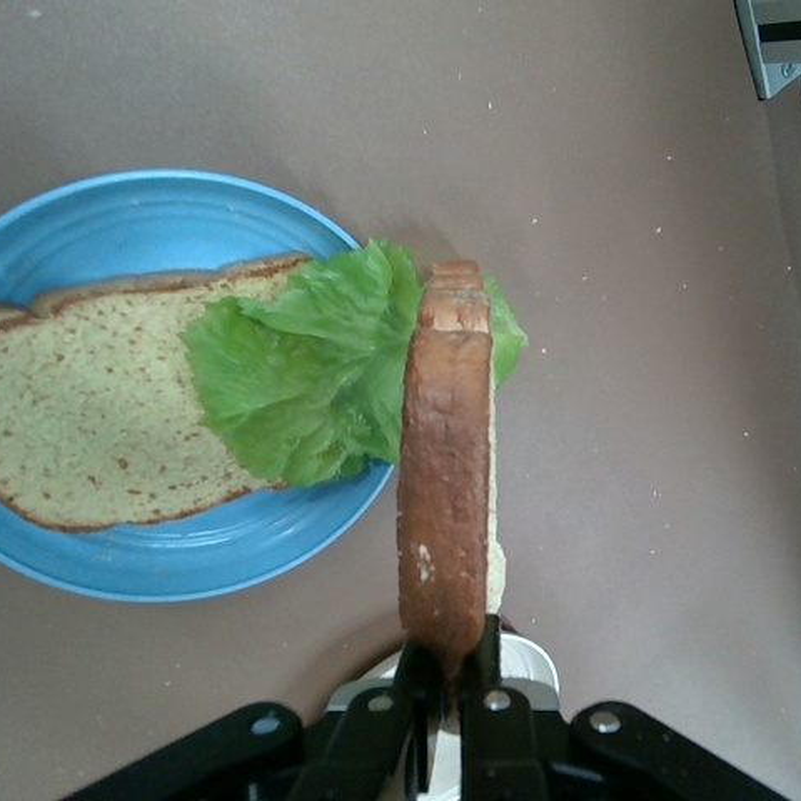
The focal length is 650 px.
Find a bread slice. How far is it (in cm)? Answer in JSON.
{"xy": [79, 413], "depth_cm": 26.0}
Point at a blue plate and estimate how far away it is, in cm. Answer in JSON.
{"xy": [149, 221], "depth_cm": 25.7}
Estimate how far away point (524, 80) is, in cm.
32.0
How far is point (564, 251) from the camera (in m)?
0.372
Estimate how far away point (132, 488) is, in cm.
28.2
